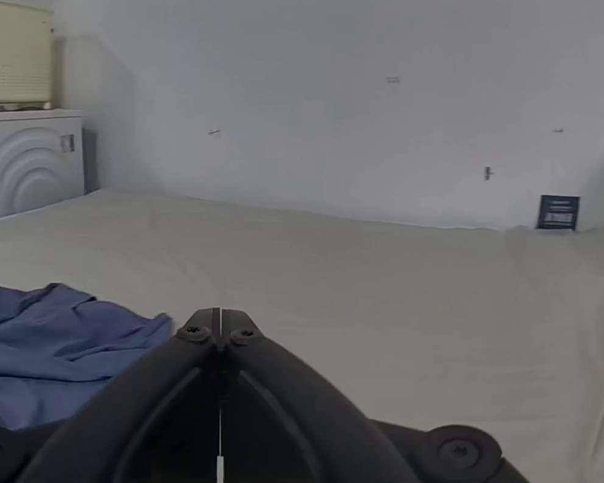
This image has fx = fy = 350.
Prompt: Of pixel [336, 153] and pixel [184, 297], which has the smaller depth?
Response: pixel [184, 297]

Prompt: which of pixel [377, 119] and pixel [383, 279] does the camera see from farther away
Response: pixel [377, 119]

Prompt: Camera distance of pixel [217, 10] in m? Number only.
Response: 1.061

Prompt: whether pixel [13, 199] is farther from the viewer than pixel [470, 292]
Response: Yes.

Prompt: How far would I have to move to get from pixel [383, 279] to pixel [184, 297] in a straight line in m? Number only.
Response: 0.391

